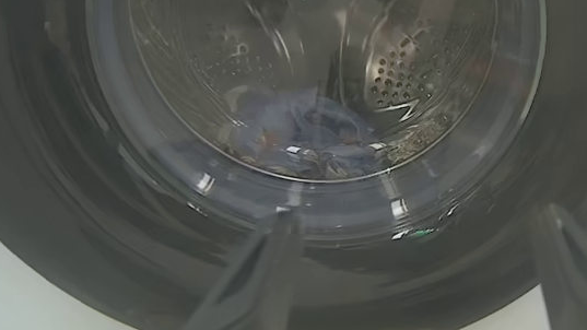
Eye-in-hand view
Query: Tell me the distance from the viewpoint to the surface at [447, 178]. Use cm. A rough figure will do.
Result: Roughly 42 cm
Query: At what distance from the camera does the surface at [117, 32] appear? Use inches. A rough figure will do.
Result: Roughly 15 in
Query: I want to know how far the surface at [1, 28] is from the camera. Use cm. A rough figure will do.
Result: Roughly 34 cm
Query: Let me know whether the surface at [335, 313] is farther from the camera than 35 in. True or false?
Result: False
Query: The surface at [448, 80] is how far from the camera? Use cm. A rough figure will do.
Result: Roughly 39 cm
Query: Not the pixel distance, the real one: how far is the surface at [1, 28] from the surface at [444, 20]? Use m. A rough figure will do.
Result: Roughly 0.27 m
